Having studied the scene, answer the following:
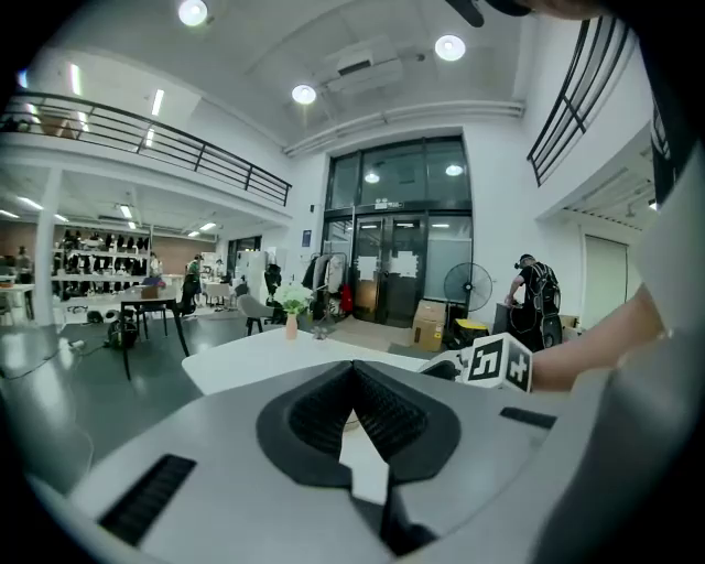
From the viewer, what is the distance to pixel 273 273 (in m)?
3.131

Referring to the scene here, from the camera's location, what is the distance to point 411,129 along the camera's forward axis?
3542 mm

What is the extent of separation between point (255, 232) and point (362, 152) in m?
5.219

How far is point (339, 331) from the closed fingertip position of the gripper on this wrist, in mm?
3709

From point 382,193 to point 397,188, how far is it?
1.394ft

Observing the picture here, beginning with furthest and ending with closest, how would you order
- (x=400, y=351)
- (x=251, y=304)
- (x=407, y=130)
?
1. (x=407, y=130)
2. (x=400, y=351)
3. (x=251, y=304)

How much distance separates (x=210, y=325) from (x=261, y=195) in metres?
4.146

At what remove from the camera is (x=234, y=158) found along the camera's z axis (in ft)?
11.554

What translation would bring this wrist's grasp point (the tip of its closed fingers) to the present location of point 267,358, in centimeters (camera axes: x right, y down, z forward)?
(-35.6, 27.3, 49.2)

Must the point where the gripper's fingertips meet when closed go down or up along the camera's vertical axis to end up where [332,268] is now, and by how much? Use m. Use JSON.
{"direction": "up", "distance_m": 0.325}

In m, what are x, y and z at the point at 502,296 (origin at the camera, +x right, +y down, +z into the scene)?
(3.100, 0.370, 2.736)

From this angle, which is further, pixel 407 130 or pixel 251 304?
pixel 407 130

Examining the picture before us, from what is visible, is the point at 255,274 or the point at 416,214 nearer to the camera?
the point at 416,214

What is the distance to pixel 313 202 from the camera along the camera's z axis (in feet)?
16.413

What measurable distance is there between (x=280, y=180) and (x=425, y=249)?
523.9 centimetres

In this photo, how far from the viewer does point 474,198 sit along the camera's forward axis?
9.981 feet

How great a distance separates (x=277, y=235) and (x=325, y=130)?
3.966 metres

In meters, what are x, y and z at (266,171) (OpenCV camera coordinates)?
(-2.808, -3.522, 4.537)

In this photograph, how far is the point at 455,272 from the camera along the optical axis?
133.78 inches

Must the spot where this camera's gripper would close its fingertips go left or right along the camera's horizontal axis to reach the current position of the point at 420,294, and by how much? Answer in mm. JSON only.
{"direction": "right", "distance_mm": 1647}

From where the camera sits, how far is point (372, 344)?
120.21 inches

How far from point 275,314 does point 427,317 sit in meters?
2.654

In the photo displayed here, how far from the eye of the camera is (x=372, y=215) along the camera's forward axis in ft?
14.659

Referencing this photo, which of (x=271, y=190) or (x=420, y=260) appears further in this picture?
(x=271, y=190)

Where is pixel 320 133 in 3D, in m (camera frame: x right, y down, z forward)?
(-1.035, -4.692, 4.328)

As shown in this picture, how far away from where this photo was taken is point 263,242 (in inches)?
242.58

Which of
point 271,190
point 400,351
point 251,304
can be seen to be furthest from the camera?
point 271,190
